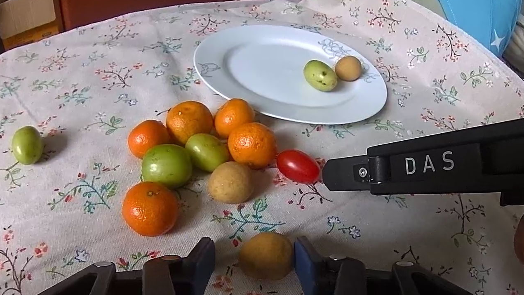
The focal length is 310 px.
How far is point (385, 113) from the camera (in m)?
0.293
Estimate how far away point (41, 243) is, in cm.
15.5
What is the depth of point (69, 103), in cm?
25.2
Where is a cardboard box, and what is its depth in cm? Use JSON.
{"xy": [24, 13], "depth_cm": 37.4}
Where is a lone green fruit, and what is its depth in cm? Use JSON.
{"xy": [27, 145], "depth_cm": 18.5}
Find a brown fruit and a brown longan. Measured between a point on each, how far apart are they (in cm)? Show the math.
Brown fruit: at (231, 182), depth ≈ 18.2 cm
Brown longan: at (266, 255), depth ≈ 15.0 cm
Difference in the image plane ≈ 4.0 cm
Depth difference = 18.2 - 15.0 = 3.2 cm
Distance = sqrt(difference in the image plane^2 + depth difference^2) = sqrt(4.0^2 + 3.2^2) = 5.1 cm
